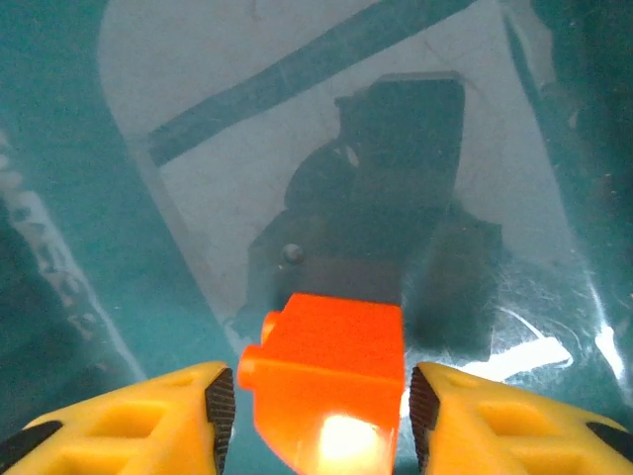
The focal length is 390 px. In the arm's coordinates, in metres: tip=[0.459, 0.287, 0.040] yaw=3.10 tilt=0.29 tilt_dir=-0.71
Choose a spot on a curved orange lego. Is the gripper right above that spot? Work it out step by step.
Curved orange lego: pixel (323, 376)
Going straight down, the gripper lands at: (322, 379)
Error right in the image ≈ 0.004 m
Error up in the image ≈ 0.014 m
Image right, in the arm's axes = (cos(yaw), sin(yaw)) = (cos(3.10), sin(3.10)) = (-0.999, 0.042)
Image up, in the arm's axes = (-sin(yaw), cos(yaw)) = (-0.042, -0.999)
Move = error right × image right + error up × image up = 0.004 × (-0.999, 0.042) + 0.014 × (-0.042, -0.999) = (-0.005, -0.014) m
New position = tip + move = (0.459, 0.287) + (-0.005, -0.014) = (0.454, 0.273) m
Length of the move = √((-0.005)² + (-0.014)²) = 0.015 m
Lined up (within 0.02 m)? 0.015 < 0.02, so yes
